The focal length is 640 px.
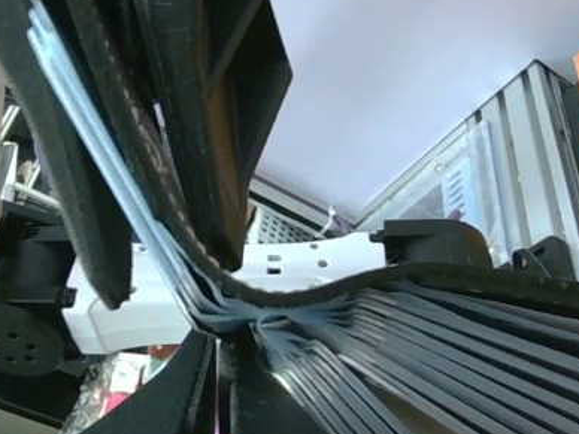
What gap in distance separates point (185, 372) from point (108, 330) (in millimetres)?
301

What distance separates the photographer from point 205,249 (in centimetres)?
12.7

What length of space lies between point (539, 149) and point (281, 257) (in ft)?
0.953

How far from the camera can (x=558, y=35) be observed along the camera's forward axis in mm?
604

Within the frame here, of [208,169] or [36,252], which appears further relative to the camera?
[36,252]

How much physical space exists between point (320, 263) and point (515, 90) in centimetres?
34.9

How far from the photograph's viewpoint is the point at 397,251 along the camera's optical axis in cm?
38.9

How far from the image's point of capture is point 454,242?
39.2cm

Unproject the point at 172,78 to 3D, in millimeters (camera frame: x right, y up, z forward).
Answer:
(-24, 28, 129)

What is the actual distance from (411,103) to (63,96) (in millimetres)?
582

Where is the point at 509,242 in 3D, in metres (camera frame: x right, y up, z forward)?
(0.181, -0.022, 0.542)

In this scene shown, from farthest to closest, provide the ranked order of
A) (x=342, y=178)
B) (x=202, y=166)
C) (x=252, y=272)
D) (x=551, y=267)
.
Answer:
(x=342, y=178) > (x=551, y=267) > (x=252, y=272) > (x=202, y=166)

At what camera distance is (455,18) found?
602mm

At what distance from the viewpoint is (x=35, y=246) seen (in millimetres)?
396

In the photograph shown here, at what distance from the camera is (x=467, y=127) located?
677 mm

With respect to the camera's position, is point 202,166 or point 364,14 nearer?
point 202,166

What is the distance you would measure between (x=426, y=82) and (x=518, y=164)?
13.2 cm

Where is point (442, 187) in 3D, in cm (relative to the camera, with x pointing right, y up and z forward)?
(15.4, 2.9, 66.3)

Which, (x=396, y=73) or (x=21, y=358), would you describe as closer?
(x=21, y=358)

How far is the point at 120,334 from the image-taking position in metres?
0.388

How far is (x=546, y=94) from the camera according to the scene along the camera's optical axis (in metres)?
0.597

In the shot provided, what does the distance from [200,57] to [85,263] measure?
0.049m

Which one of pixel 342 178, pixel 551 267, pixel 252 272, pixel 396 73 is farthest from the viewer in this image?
pixel 342 178
